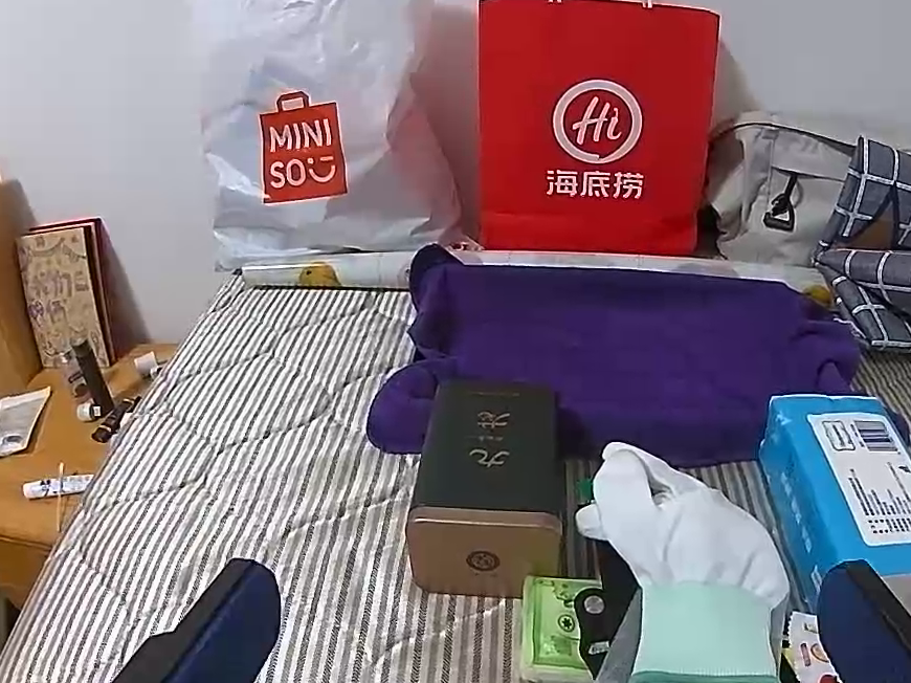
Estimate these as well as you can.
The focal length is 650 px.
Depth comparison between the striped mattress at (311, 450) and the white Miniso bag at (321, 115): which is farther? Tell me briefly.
The white Miniso bag, I'd say.

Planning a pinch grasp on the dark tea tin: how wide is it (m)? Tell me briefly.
Something like 0.079 m.

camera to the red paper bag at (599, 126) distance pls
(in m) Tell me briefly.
Depth: 0.587 m.

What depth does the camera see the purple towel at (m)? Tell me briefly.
Looks like 0.550 m.

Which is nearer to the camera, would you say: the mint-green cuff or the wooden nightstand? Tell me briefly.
The mint-green cuff is closer.

